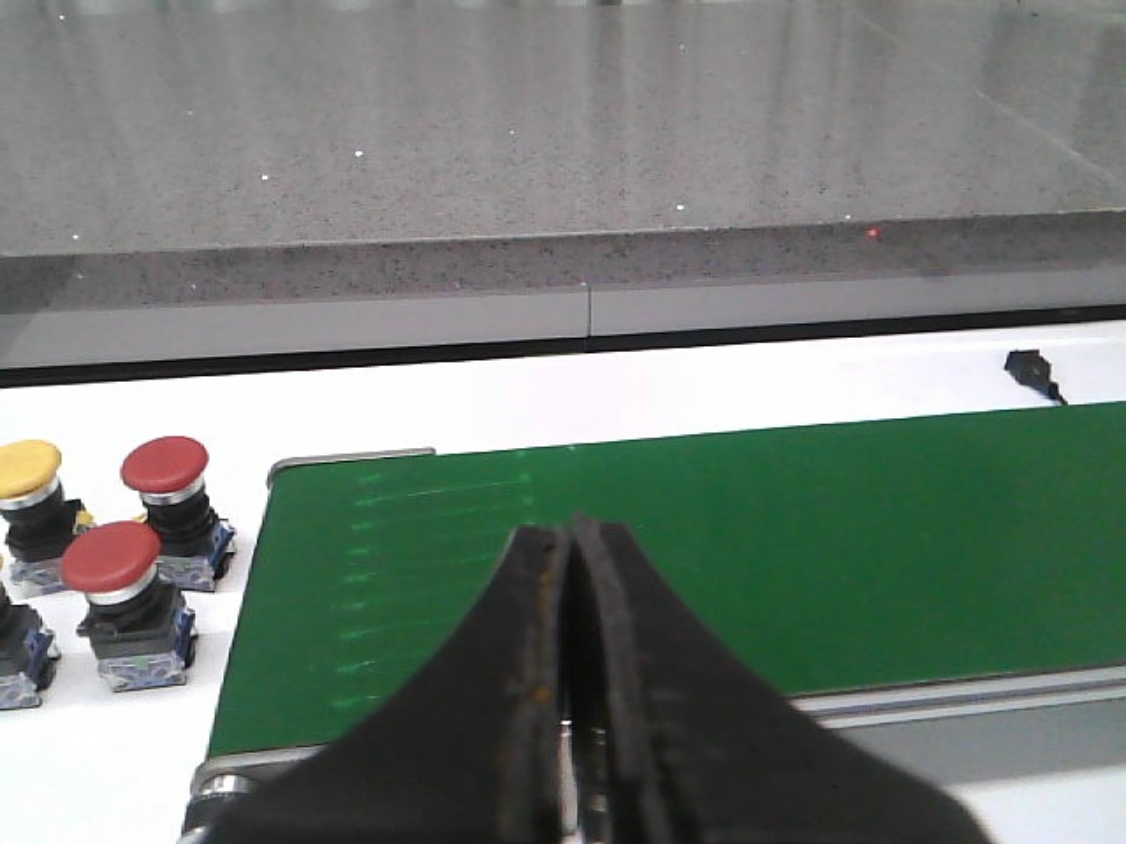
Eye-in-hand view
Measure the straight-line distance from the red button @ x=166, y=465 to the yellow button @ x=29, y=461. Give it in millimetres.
That's roughly 66 millimetres.
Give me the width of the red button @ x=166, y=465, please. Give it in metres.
My estimate is 0.037 metres.
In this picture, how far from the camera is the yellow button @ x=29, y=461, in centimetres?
It's roughly 41.1 centimetres from the lens.
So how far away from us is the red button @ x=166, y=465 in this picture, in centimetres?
40.9 centimetres or so.
